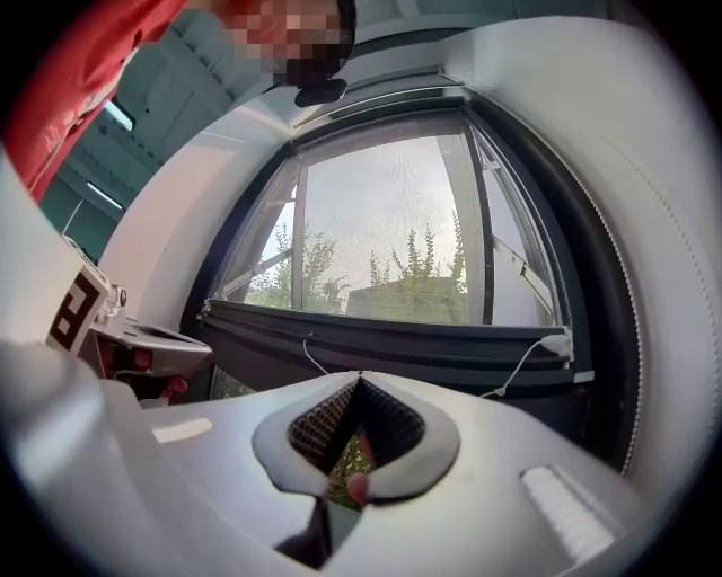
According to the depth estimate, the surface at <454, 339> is 154 mm from the camera.
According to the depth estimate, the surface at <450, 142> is 454 mm from the camera.
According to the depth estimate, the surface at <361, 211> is 582 mm from the camera.
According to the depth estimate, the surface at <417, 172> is 505 mm from the camera.
